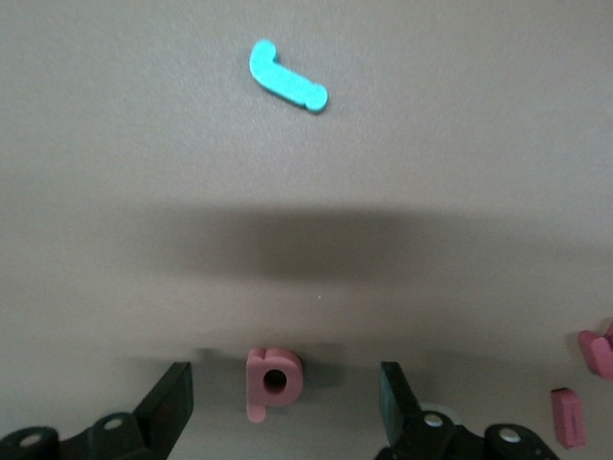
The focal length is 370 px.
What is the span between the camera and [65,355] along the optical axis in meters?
0.165

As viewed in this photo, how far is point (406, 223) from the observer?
158mm

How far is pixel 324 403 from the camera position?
17.3 centimetres

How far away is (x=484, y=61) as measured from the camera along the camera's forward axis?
147 millimetres

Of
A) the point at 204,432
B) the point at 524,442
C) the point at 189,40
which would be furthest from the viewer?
the point at 204,432

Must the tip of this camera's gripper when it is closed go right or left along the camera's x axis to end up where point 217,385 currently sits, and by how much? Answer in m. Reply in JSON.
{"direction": "left", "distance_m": 0.032}

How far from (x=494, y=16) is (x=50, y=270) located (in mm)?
210

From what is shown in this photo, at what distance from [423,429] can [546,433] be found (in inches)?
4.71

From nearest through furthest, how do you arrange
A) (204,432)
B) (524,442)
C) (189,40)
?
1. (524,442)
2. (189,40)
3. (204,432)

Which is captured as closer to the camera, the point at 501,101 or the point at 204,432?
the point at 501,101

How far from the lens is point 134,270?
159 mm

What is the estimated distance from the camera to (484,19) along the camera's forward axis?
144 mm

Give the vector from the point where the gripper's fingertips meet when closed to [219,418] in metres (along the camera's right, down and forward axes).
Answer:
(-0.032, 0.024, 0.008)

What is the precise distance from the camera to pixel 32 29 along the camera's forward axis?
0.141 metres

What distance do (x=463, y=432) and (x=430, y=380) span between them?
2.52 inches

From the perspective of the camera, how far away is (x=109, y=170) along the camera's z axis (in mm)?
151

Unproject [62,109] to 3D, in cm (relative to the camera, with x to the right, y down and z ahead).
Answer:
(-9.9, -5.0, 14.7)

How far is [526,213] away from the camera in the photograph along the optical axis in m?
0.159

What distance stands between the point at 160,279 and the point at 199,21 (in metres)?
0.106

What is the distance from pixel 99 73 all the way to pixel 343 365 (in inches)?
6.29

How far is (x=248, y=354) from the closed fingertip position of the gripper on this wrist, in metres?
0.019

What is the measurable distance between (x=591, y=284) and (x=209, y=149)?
0.177 meters

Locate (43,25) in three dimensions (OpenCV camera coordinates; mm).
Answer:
(-102, -80, 141)

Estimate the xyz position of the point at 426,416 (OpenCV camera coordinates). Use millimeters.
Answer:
(35, 54, 109)

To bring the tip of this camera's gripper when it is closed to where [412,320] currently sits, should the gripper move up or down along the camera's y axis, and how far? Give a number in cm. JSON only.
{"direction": "up", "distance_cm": 2.3}

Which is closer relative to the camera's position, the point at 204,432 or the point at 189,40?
the point at 189,40

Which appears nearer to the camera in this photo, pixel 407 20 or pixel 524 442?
pixel 524 442
